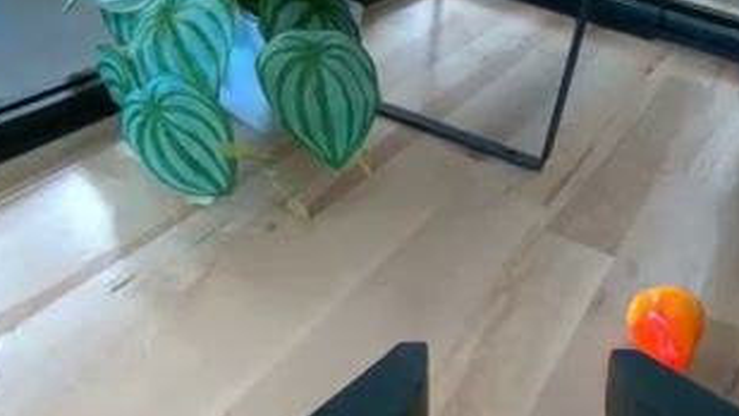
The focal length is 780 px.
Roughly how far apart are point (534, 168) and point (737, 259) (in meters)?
0.12

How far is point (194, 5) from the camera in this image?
0.36 m

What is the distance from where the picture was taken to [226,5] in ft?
1.20

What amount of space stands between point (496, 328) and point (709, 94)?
371mm

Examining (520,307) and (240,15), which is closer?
(520,307)

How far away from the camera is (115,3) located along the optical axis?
398mm

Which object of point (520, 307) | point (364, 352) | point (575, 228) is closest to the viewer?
point (364, 352)

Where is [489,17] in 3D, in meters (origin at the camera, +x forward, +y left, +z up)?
(0.683, -0.106, 0.166)

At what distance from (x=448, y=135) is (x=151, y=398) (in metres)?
0.26

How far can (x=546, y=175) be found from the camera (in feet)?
1.46

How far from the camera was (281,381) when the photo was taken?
0.28 metres

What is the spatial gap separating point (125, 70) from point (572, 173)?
0.812ft

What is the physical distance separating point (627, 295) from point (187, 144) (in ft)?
0.70

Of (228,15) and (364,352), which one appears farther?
(228,15)

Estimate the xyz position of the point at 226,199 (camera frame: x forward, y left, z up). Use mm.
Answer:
(385, 68, 3)

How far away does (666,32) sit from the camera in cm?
69.7

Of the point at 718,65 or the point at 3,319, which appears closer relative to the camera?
the point at 3,319

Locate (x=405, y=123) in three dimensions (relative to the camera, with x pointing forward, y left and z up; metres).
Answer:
(0.481, -0.023, 0.051)

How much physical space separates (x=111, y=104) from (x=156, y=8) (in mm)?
90

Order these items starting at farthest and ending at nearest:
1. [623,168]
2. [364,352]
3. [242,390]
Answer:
[623,168], [364,352], [242,390]

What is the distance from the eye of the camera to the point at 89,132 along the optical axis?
427 millimetres

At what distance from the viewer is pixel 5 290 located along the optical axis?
0.31 m

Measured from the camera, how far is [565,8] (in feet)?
2.37
